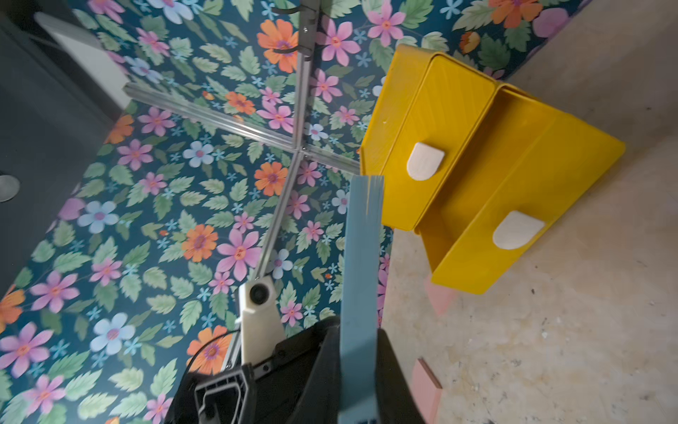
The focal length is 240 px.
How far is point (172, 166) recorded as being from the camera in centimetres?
75.8

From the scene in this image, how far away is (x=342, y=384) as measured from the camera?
62 mm

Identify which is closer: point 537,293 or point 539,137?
point 539,137

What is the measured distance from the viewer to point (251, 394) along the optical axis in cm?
14.4

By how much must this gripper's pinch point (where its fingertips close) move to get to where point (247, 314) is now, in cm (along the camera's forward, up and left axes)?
(14.5, -5.1, 10.4)

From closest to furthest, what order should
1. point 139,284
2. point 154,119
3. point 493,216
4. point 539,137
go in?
point 539,137 < point 493,216 < point 139,284 < point 154,119

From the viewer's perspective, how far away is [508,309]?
1.064 feet

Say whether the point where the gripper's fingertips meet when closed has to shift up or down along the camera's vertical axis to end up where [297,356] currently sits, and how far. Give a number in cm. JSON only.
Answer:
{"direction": "down", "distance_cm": 8.5}

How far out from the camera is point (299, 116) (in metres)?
0.691

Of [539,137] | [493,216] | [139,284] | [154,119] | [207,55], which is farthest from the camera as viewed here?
[154,119]

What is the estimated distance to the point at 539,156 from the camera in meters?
0.203

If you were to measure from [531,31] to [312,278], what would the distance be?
2.523 ft

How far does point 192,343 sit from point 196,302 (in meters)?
0.101

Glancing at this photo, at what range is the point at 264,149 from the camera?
84.9cm

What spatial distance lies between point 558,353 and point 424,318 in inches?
10.54

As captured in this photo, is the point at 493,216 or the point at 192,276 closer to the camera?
the point at 493,216

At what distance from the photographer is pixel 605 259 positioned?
23.8cm

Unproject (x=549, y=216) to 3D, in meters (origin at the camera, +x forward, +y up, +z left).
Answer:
(0.229, -0.009, -0.193)

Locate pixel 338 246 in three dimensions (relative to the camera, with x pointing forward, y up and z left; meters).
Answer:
(0.838, -0.129, 0.040)

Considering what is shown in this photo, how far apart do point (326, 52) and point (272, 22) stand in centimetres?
11.9

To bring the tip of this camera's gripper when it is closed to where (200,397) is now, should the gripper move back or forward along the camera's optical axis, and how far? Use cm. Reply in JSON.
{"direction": "forward", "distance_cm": 8.3}

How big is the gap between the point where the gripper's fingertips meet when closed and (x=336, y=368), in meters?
0.024

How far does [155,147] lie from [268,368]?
0.832m

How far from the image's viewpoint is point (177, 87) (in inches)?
28.54

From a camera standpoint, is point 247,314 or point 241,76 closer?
point 247,314

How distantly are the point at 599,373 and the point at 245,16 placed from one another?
72.4cm

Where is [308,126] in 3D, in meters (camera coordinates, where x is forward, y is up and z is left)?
(0.771, 0.244, 0.133)
